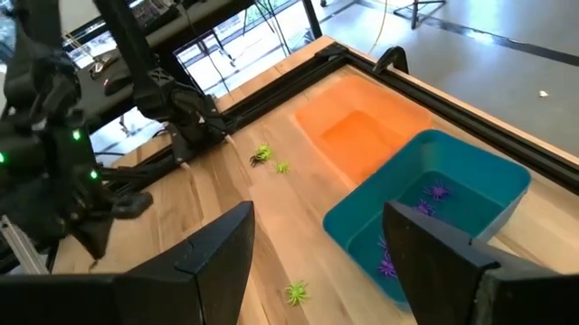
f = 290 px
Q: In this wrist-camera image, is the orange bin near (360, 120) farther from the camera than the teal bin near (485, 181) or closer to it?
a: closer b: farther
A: b
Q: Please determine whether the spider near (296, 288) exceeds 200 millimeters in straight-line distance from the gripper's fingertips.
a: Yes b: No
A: a
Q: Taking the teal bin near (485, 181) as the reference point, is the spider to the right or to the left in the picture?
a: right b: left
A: b
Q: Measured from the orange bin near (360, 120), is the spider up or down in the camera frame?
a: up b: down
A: b
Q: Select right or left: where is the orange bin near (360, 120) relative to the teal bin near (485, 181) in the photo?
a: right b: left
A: b
